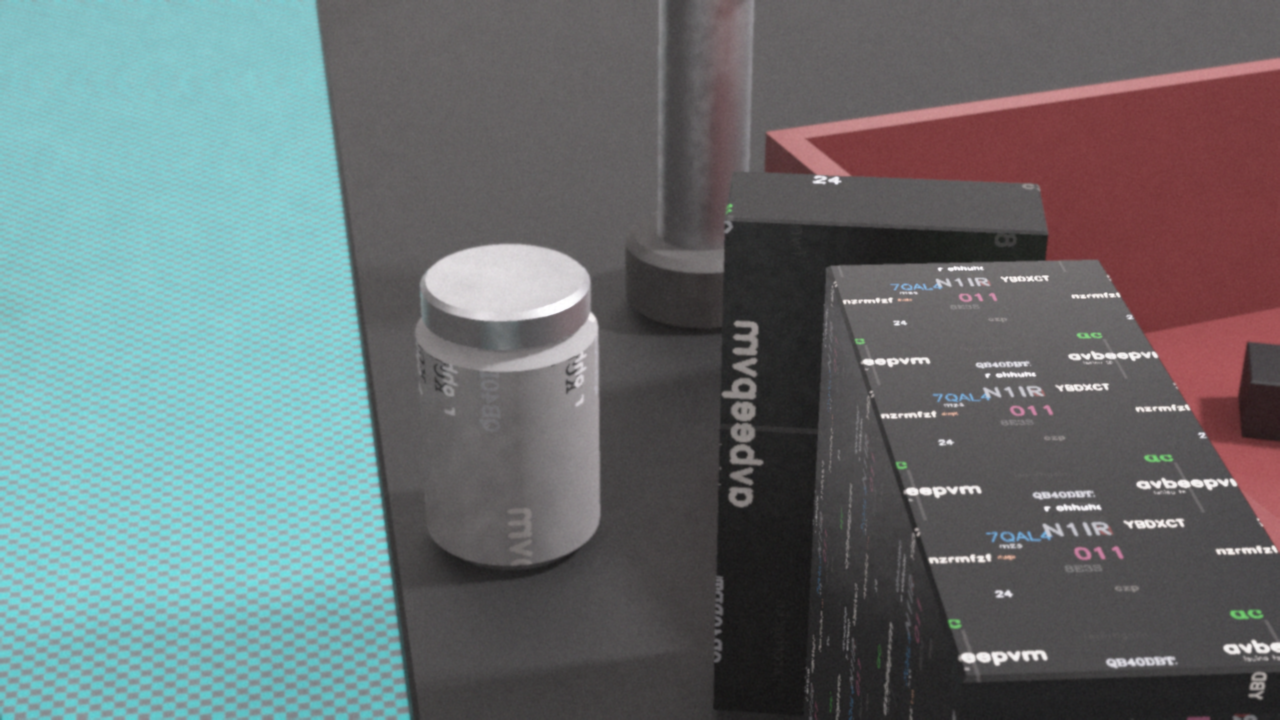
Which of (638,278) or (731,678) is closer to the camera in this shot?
(731,678)

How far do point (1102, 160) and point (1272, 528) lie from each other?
330 millimetres

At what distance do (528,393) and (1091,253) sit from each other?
0.957ft

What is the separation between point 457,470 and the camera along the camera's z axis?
69.2 cm

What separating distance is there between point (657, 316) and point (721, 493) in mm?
285

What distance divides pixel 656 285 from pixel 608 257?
0.268ft

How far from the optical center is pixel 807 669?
19.42 inches

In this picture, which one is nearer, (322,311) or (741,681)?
(741,681)

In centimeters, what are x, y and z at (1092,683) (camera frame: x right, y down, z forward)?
(7.1, 5.1, 31.0)

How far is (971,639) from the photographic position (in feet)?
1.042

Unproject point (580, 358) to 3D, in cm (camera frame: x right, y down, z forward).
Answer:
(-2.1, -0.1, 68.2)

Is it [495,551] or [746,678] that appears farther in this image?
[495,551]

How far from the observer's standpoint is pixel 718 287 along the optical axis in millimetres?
867

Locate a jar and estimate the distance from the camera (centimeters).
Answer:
(509, 405), 67.4 centimeters

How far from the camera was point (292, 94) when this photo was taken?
354.0 centimetres

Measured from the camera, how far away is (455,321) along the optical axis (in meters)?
0.667

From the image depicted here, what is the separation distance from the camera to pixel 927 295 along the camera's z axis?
42.9 cm

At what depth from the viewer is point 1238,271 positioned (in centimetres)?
87.7
